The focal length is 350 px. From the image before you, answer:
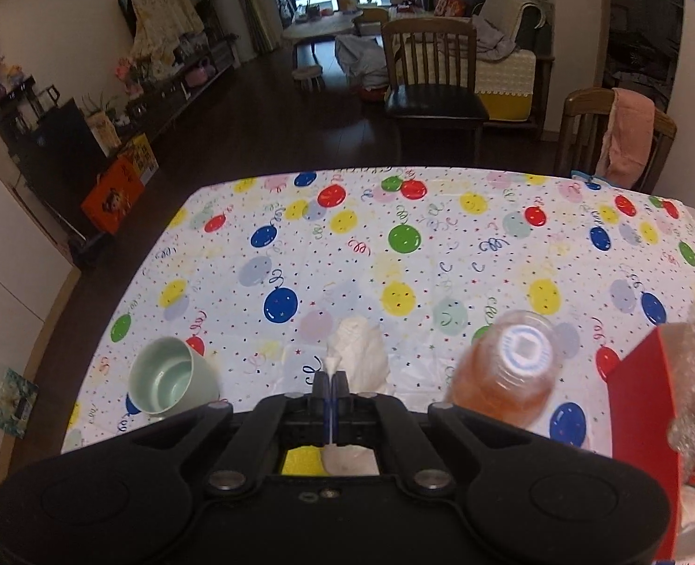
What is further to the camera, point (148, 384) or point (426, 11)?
point (426, 11)

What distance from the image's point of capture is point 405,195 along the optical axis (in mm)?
493

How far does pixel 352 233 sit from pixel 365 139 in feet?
5.43

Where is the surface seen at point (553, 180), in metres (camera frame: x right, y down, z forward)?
(0.331, -0.166, 0.473)

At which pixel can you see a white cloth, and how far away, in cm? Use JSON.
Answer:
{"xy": [360, 353], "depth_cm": 15.3}

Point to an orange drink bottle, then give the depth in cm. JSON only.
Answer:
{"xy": [509, 372], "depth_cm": 14.9}

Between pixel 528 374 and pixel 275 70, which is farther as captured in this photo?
pixel 275 70

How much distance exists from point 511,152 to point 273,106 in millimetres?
1825

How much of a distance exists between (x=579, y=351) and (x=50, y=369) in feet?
6.77

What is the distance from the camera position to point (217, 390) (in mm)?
332

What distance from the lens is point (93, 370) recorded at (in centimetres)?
39.2

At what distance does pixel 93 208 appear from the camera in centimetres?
164.0

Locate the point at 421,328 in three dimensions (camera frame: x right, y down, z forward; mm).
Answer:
(79, 48, 363)

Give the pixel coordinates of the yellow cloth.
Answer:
[301, 461]

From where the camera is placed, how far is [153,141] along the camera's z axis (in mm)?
2252

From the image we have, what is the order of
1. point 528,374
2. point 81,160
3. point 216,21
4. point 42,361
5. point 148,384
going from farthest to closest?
point 216,21 > point 81,160 > point 42,361 > point 148,384 > point 528,374

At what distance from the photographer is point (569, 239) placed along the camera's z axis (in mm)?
402

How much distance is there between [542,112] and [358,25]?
218.1 cm

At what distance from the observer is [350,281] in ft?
1.36

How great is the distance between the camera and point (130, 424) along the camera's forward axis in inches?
13.31
